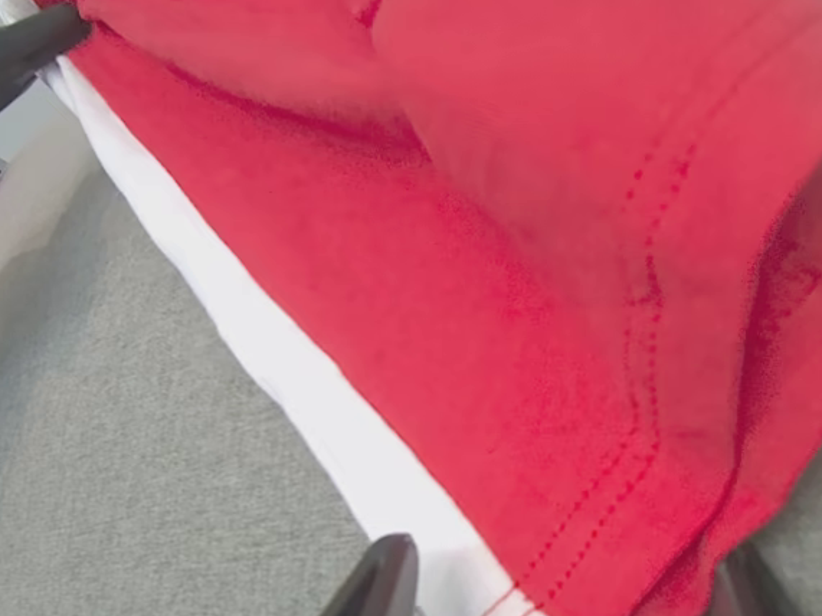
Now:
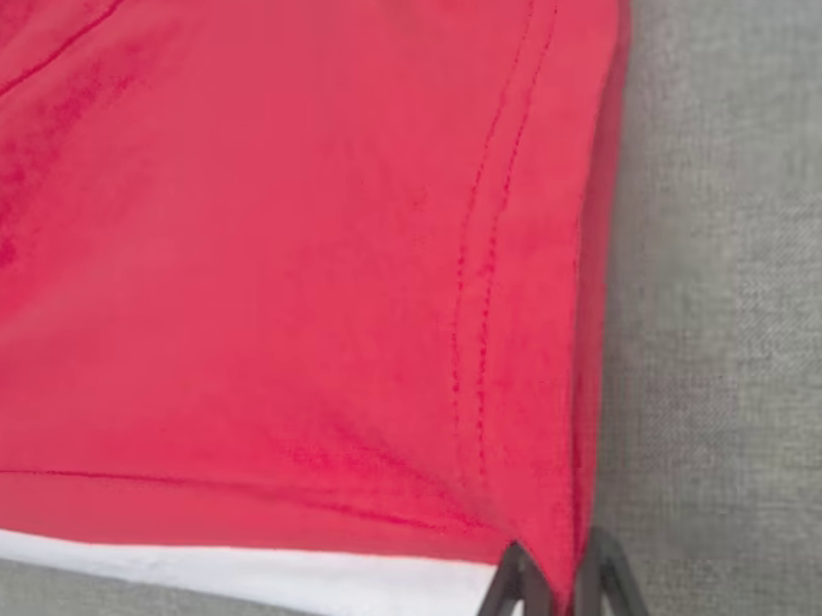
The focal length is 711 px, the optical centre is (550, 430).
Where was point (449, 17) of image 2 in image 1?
out of view
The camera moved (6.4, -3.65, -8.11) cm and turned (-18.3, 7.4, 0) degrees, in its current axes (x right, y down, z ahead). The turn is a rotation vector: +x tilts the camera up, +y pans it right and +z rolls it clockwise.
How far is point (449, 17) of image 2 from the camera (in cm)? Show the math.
Match in image 1: out of view, so can't triangulate
Estimated depth ≈ 14.9 cm
